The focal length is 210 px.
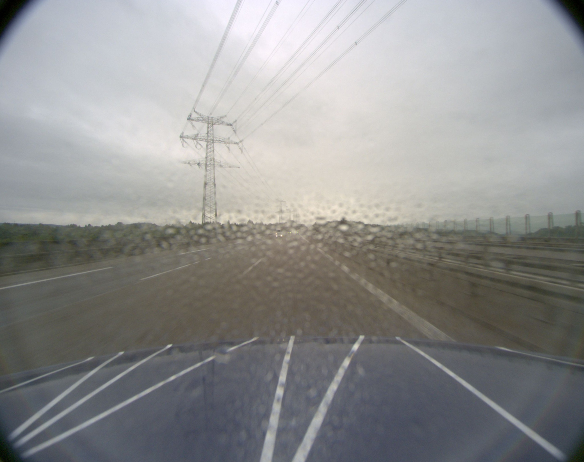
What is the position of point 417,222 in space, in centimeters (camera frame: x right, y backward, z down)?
(2572, -4238, -215)

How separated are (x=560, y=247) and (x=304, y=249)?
23.4 meters

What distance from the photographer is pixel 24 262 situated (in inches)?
459

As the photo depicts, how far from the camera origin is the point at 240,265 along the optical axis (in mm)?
10697

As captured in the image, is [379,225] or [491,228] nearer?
[491,228]

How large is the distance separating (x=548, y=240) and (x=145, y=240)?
4063cm

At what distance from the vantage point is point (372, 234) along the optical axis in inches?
2543

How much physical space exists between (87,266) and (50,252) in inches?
119

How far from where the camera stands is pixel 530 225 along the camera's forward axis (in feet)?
72.9

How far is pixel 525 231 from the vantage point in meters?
22.5

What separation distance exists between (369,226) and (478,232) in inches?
1654

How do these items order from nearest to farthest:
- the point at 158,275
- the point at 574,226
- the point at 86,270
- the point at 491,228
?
the point at 158,275 → the point at 86,270 → the point at 574,226 → the point at 491,228

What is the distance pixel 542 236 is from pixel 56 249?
4154 centimetres

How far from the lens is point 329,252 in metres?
15.3

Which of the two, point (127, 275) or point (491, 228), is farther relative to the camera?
point (491, 228)

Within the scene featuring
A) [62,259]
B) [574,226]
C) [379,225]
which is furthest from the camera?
[379,225]

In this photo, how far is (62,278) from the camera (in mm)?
8713

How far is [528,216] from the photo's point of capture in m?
22.5

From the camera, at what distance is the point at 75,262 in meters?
13.2

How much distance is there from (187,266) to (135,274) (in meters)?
2.32

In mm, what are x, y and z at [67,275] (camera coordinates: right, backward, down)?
(-10368, -9413, 1930)

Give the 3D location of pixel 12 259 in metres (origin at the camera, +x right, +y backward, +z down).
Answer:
(-14.10, -10.29, 1.31)
